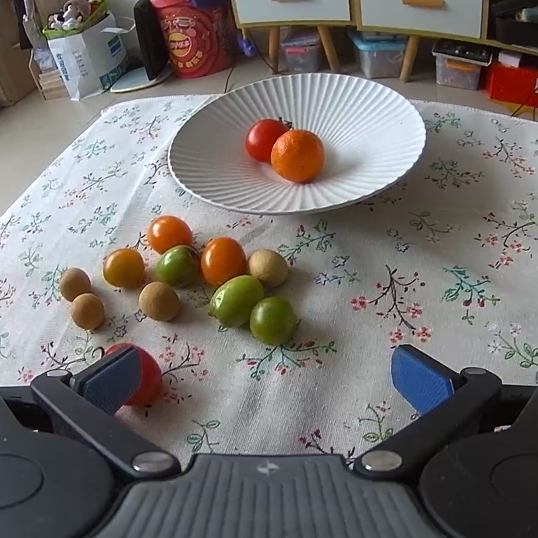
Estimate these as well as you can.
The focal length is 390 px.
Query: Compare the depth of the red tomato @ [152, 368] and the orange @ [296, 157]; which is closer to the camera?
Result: the red tomato
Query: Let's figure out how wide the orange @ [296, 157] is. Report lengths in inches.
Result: 1.6 inches
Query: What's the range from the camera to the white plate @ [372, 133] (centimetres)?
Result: 30.9 centimetres
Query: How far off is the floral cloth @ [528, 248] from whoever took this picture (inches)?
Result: 9.2 inches
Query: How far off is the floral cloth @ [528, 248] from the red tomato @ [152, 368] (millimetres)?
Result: 263 millimetres
